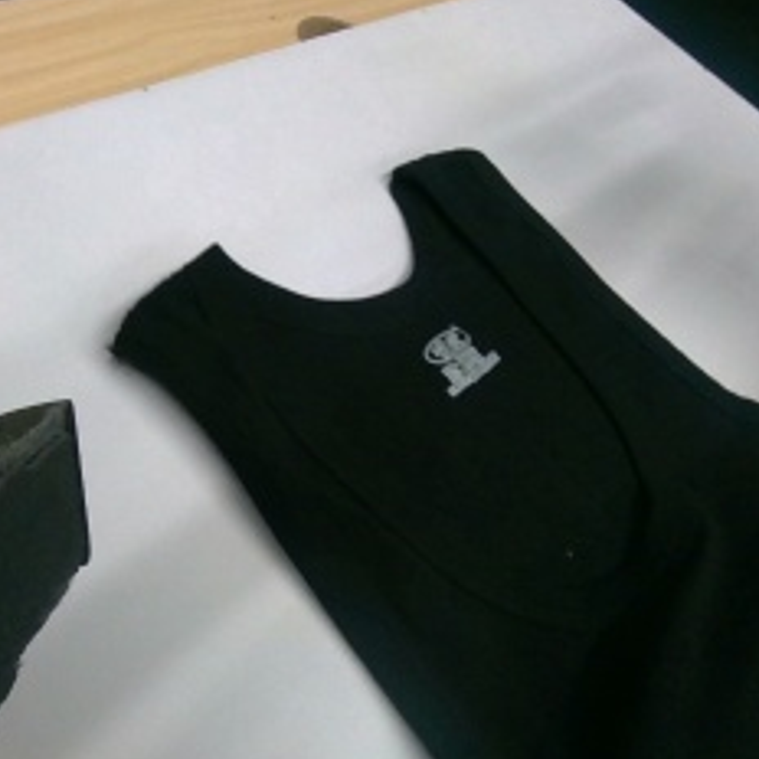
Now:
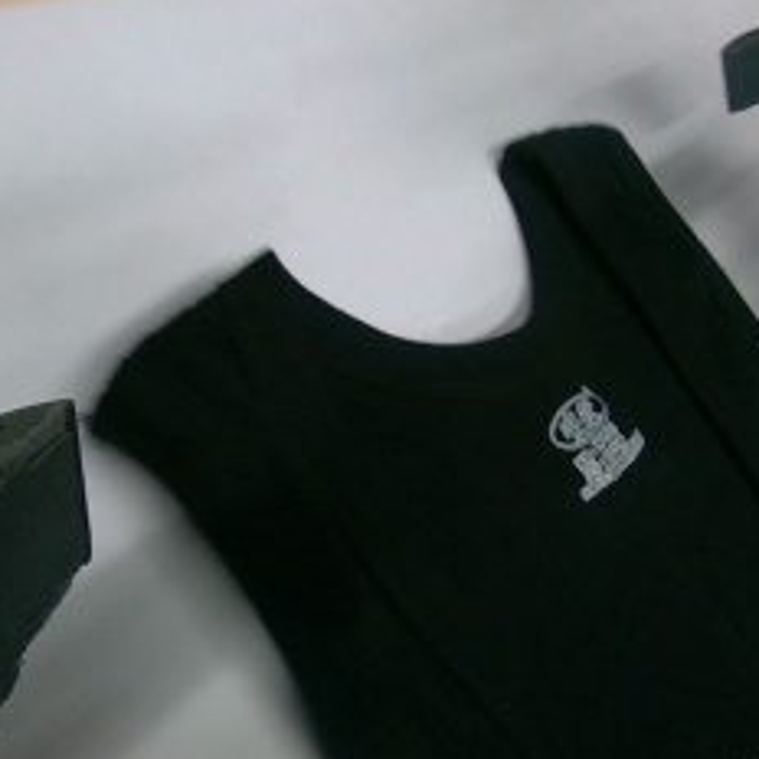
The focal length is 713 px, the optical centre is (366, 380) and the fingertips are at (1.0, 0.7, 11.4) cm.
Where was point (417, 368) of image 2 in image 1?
[325, 316]
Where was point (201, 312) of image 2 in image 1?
[175, 282]
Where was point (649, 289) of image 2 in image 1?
[505, 258]
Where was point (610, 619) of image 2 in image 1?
[470, 468]
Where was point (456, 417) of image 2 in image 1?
[354, 344]
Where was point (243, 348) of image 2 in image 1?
[203, 303]
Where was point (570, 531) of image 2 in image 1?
[441, 415]
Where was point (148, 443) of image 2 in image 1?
[148, 354]
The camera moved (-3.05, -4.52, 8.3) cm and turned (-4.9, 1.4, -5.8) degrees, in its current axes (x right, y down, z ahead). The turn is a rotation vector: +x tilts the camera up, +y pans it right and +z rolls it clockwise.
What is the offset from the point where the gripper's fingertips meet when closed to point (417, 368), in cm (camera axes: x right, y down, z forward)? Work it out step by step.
In image 1: (325, 316)
Lens distortion: small
Corrected for the turn = (325, 316) rotated by (4.9, -1.4, 5.8) degrees = (317, 249)
Shift in y = 249 − 368 = -119 px
Pixels from centre = 249 − 380 = -131 px
Depth = (focal length × move down − pixels from centre × move ahead) / shift = (713 × (-4.52) − (-131) × 8.3) / (-119) = (-3222.76 − (-1087.3)) / (-119) = -2135.46 / (-119) = 17.9 cm
Right of the camera = (x − centre x) × depth / focal length = (417 − 366) × 17.9 / 713 = 1.3 cm
Down from the camera = (y − centre y) × depth / focal length = (368 − 380) × 17.9 / 713 = -0.3 cm
From the fingertips = (right, down, depth) − fingertips = (1.3, -0.3, 17.9) − (1.0, 0.7, 11.4) = (0.3, -1.0, 6.5) cm
Would closing now pinch that exact spot? no
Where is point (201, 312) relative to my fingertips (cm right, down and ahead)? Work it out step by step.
In image 1: (175, 282)
Lens distortion: small
Corrected for the turn = (175, 282) rotated by (4.9, -1.4, 5.8) degrees = (167, 198)
Shift in y = 198 − 312 = -114 px
Pixels from centre = 198 − 380 = -182 px
Depth = (focal length × move down − pixels from centre × move ahead) / shift = (713 × (-4.52) − (-182) × 8.3) / (-114) = (-3222.76 − (-1510.6)) / (-114) = -1712.16 / (-114) = 15.0 cm
Right of the camera = (x − centre x) × depth / focal length = (201 − 366) × 15.0 / 713 = -3.5 cm
Down from the camera = (y − centre y) × depth / focal length = (312 − 380) × 15.0 / 713 = -1.4 cm
From the fingertips = (right, down, depth) − fingertips = (-3.5, -1.4, 15.0) − (1.0, 0.7, 11.4) = (-4.5, -2.1, 3.6) cm
Would closing now pinch that exact spot? no
